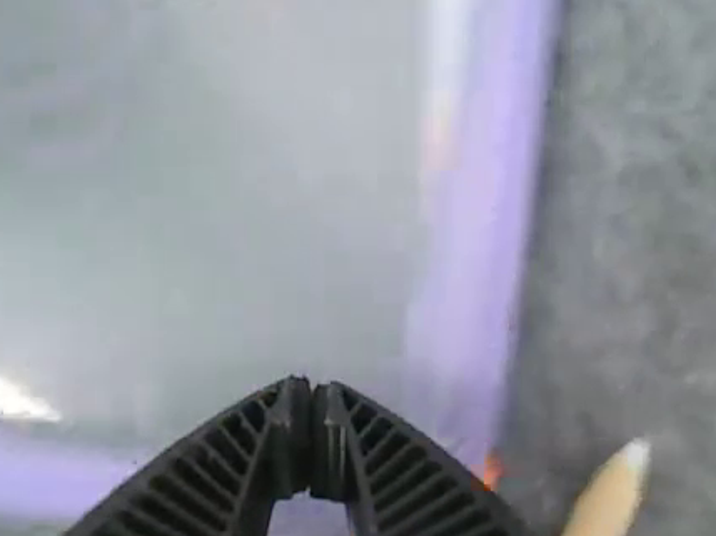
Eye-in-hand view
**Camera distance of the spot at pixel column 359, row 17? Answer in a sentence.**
The range from the camera to the spot at pixel column 359, row 17 is 0.173 m.

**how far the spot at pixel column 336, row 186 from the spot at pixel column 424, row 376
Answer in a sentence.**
The estimated distance from the spot at pixel column 424, row 376 to the spot at pixel column 336, row 186 is 0.047 m.

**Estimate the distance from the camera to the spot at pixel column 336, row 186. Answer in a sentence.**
From the look of it, the spot at pixel column 336, row 186 is 0.170 m from the camera.

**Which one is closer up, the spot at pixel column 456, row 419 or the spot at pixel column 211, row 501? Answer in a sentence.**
Of the two, the spot at pixel column 456, row 419 and the spot at pixel column 211, row 501, the one nearest the camera is the spot at pixel column 211, row 501.

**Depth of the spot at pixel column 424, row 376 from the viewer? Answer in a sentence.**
Along the camera's viewing axis, the spot at pixel column 424, row 376 is 0.170 m out.

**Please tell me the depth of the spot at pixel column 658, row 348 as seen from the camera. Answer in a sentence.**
The range from the camera to the spot at pixel column 658, row 348 is 0.178 m.

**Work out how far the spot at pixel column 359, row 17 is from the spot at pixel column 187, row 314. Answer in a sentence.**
As the crow flies, the spot at pixel column 359, row 17 to the spot at pixel column 187, row 314 is 0.078 m.

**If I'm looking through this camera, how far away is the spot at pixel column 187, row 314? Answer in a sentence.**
Seen from the camera, the spot at pixel column 187, row 314 lies at a depth of 0.164 m.

